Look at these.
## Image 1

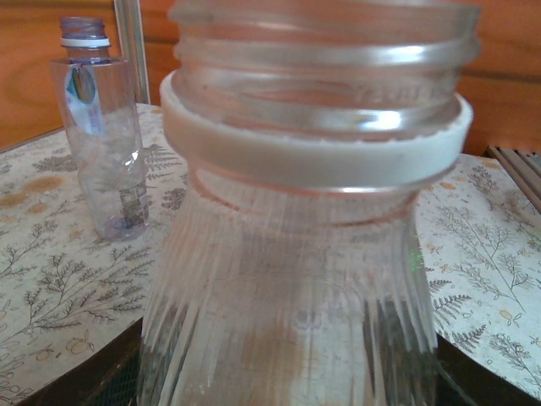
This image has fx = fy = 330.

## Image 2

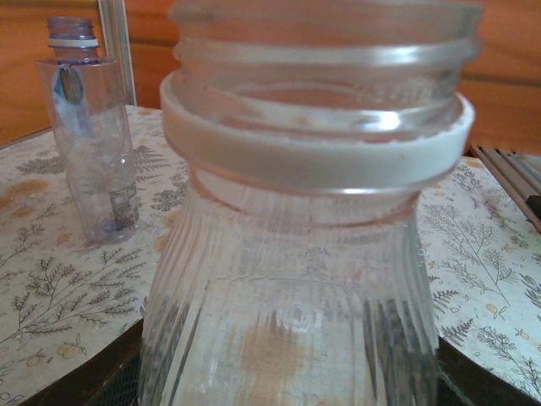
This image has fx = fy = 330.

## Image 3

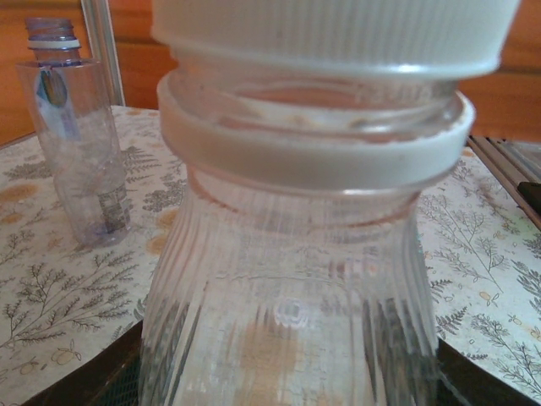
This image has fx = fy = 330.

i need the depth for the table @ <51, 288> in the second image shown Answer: 25.1 cm
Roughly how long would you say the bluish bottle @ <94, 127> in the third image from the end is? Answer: 17.9 cm
